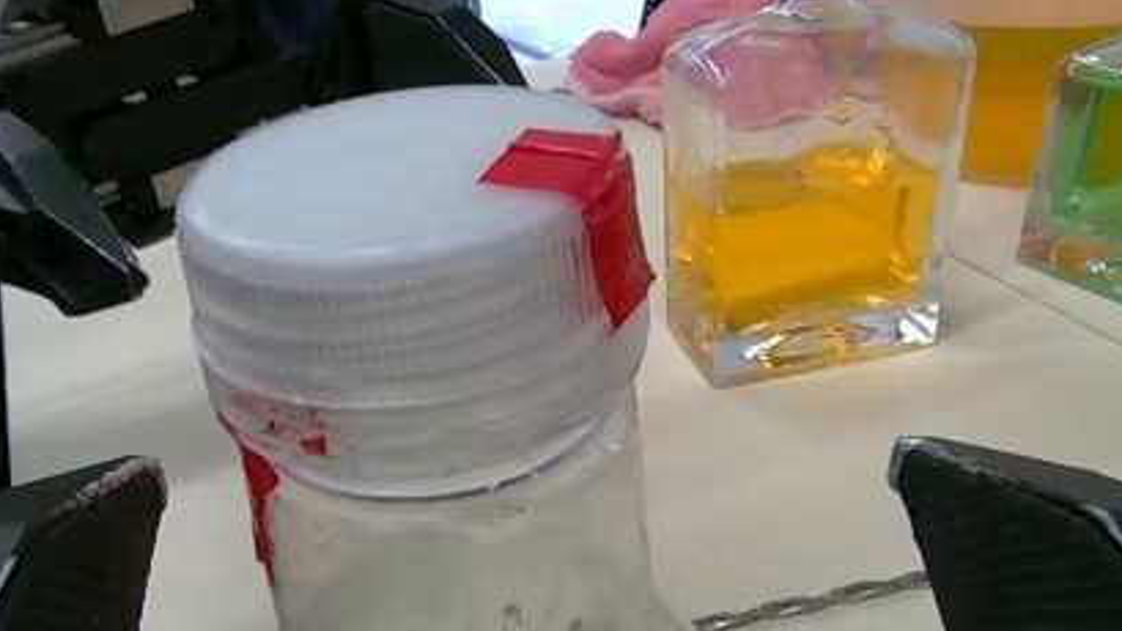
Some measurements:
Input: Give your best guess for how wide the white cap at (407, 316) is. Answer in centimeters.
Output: 3.5
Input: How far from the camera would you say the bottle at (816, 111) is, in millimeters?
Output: 355
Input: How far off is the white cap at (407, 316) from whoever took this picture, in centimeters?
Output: 7.4
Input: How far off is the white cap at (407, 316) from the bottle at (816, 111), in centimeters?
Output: 32.1
